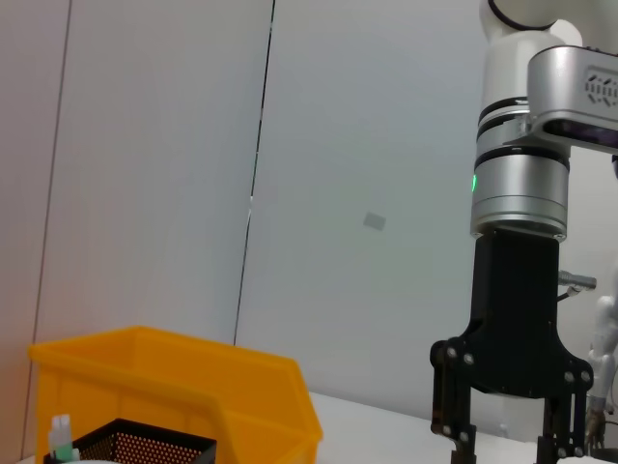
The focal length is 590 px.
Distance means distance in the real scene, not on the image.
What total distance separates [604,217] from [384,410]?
202.4 centimetres

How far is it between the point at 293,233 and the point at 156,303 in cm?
25.9

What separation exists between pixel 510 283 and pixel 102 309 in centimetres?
44.2

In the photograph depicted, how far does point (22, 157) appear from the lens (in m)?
0.514

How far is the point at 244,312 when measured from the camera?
92.4 centimetres

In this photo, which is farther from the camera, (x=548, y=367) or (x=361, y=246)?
(x=361, y=246)

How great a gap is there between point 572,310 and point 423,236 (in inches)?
76.50

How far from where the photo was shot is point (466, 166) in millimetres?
826

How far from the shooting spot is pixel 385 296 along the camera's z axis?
85.4cm

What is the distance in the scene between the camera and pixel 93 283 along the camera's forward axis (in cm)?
61.3

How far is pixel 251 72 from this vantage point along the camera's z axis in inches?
35.22

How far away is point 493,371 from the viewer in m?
0.333

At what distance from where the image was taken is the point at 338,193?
0.883 meters

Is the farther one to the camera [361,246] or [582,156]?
[582,156]

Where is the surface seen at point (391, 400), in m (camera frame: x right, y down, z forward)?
(0.127, 0.238, 0.846)

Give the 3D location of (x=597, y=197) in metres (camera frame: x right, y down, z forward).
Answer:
(1.231, -0.155, 2.484)

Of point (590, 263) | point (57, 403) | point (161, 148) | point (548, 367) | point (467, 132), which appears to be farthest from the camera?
point (590, 263)

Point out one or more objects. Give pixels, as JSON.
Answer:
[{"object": "trash can", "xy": [192, 387]}]
